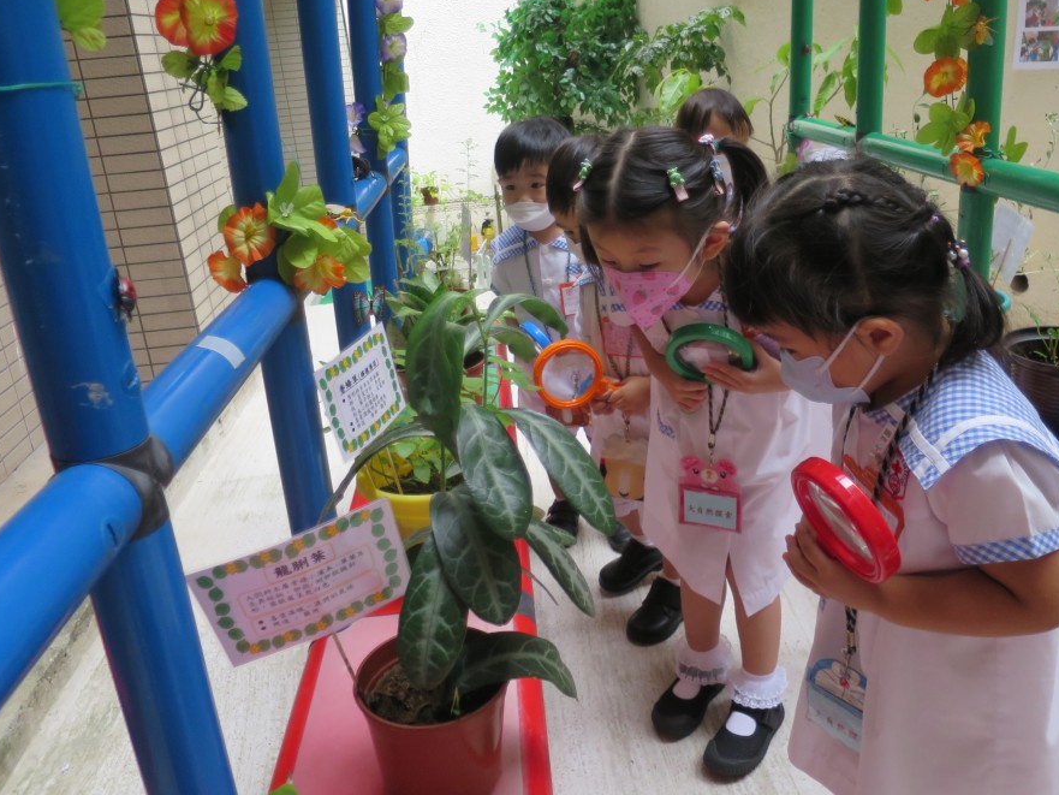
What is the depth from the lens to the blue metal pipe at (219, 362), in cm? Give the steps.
Opposite edges: (276, 281), (158, 437)
Actual size across the view ≈ 20.2 cm
Size in pixels = sqrt((276 - 158)^2 + (437 - 281)^2) = 196 px
Focal length ≈ 850 px
Depth = focal length * actual size / size in pixels = 850 * 20.2 / 196 = 87.6 cm
